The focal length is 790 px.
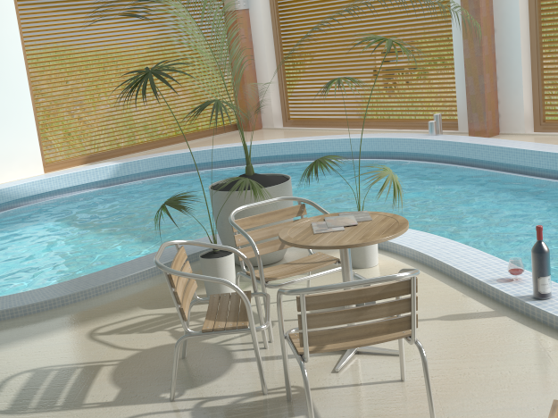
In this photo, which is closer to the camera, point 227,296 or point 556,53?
point 227,296

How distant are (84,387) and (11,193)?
7341mm

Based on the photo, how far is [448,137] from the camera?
1080 cm

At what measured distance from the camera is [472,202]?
857cm

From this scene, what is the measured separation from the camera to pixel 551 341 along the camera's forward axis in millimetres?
4332

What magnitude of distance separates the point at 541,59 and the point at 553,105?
0.69m

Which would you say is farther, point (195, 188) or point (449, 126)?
point (449, 126)

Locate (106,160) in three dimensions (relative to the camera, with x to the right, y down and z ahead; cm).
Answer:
(-285, -80, 1294)

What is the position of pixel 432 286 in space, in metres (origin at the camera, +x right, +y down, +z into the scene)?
(1.03, 0.52, 5.38)

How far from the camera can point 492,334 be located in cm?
450

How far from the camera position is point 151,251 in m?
8.05

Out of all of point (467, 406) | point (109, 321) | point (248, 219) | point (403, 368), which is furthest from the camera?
point (109, 321)

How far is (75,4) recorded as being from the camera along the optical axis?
12.8 meters

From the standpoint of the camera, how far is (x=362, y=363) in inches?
169

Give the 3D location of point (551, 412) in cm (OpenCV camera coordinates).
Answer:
(84, 63, 250)

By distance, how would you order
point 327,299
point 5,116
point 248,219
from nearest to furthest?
point 327,299 → point 248,219 → point 5,116

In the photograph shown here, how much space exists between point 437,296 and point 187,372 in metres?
1.74

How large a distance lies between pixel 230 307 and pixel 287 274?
0.58 m

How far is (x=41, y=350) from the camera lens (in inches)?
196

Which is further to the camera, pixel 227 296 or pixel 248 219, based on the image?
pixel 248 219

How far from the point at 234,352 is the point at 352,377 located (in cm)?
80

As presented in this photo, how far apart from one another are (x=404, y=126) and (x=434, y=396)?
9.06 metres

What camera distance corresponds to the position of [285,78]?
14.4 m
